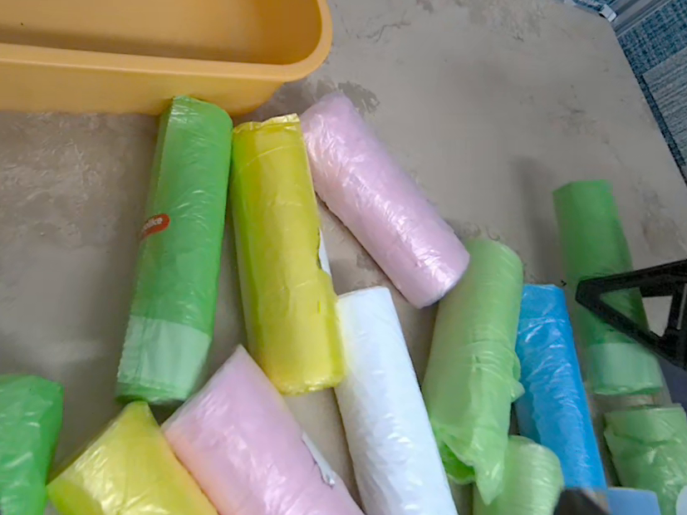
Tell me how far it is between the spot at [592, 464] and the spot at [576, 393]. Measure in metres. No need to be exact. Approx. 0.04m
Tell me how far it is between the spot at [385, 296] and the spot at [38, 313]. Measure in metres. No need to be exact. Approx. 0.18m
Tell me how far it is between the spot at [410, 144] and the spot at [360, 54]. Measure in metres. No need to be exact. Approx. 0.08m
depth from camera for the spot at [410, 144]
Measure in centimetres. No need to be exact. Approx. 43cm
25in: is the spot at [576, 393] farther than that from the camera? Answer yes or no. No
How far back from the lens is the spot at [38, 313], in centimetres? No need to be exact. Approx. 24cm
